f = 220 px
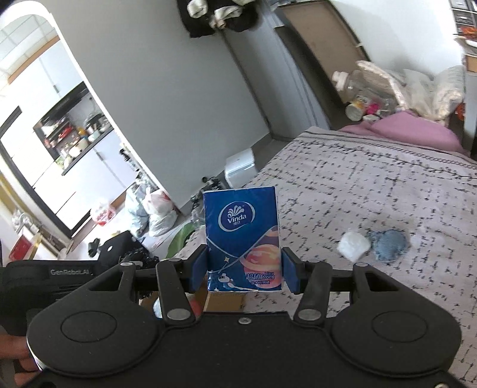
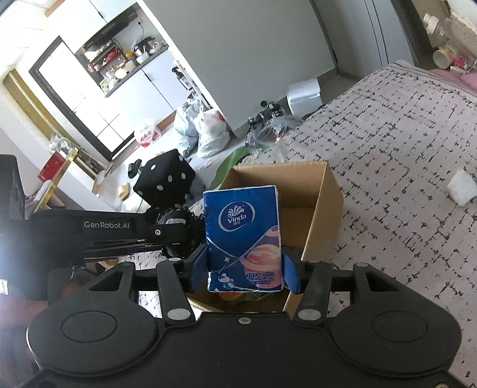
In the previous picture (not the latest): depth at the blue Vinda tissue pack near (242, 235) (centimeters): 12.8
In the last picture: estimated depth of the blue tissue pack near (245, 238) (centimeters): 12.7
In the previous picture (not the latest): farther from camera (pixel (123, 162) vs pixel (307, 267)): pixel (123, 162)
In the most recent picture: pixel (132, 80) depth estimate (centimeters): 184.5
